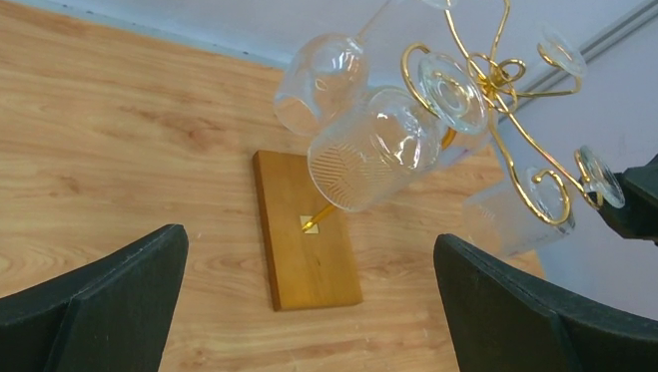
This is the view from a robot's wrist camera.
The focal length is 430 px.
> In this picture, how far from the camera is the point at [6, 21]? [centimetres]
47.8 centimetres
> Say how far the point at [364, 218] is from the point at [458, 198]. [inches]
9.5 inches
